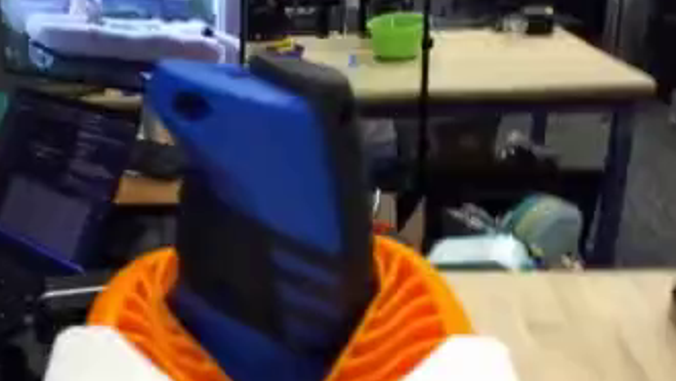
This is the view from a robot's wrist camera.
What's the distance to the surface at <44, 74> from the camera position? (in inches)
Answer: about 64.7 inches
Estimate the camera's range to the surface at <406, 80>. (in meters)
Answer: about 2.316 meters
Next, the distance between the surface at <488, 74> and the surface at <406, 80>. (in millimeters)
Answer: about 259 millimeters
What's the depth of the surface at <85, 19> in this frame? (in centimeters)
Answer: about 155.2 centimeters
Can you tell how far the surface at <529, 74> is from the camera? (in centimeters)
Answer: about 235.8 centimeters
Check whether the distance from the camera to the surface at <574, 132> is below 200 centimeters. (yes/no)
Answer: no
